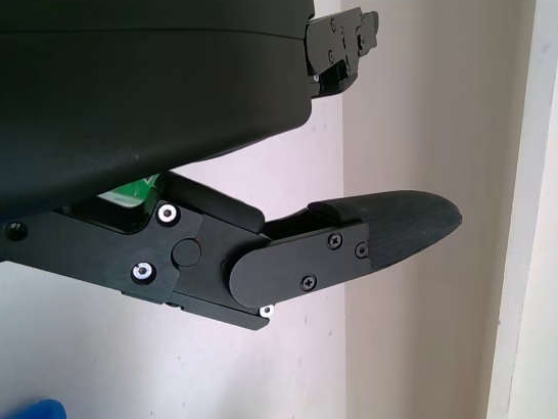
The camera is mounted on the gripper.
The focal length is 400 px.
How far into the scene is the point at (123, 393), counting from the camera? Roughly is fine. Answer: The camera is 222 millimeters from the point at (123, 393).
Estimate the distance from the camera to the point at (445, 150). Roughly is fine. Answer: It's roughly 503 millimeters from the lens.
What is the distance between the camera and the point at (420, 58)? Roughly is fine. Answer: 495 millimeters from the camera.
Depth check: which is nearer the camera, the point at (552, 183) or the point at (170, 366)? Answer: That would be the point at (170, 366).
Looking at this photo, what's the depth of the point at (59, 321)? Roughly is fine. Answer: It's 185 millimeters away.
Find the real distance, not the image one, between the point at (123, 393) and the point at (445, 150). Roughly is fine. Answer: They're about 445 millimeters apart.
